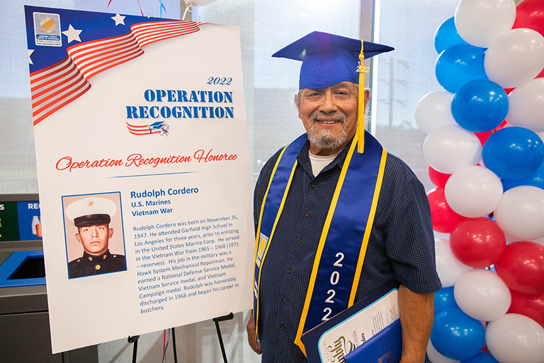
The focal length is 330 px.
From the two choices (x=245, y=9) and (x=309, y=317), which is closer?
(x=309, y=317)

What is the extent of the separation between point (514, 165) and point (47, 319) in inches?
89.7

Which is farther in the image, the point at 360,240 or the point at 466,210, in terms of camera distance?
the point at 466,210

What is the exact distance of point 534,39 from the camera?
159cm

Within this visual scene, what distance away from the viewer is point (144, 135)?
4.01ft

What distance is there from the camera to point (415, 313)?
1.15 m

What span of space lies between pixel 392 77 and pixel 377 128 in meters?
0.39

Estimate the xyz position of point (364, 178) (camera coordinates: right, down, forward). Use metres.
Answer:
(0.33, -0.01, 1.19)

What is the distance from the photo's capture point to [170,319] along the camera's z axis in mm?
1263

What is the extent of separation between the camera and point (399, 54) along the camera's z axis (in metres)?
2.45

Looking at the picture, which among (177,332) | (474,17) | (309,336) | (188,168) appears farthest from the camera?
(177,332)

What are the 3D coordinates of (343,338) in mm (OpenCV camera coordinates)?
(229, 507, 1071)

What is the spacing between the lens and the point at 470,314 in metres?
1.74

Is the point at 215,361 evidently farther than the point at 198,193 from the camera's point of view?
Yes

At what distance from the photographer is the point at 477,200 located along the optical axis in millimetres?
1677

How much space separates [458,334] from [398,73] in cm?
177

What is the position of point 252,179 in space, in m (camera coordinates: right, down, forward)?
(-0.13, -0.01, 2.29)

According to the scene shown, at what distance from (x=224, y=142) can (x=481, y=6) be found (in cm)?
147

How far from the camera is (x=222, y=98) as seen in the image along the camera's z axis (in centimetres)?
136

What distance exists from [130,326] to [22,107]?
55.2 inches

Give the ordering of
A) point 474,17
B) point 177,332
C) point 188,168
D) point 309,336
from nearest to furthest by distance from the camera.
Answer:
point 309,336
point 188,168
point 474,17
point 177,332

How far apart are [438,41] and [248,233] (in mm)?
1647

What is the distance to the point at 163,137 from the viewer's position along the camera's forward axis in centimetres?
125
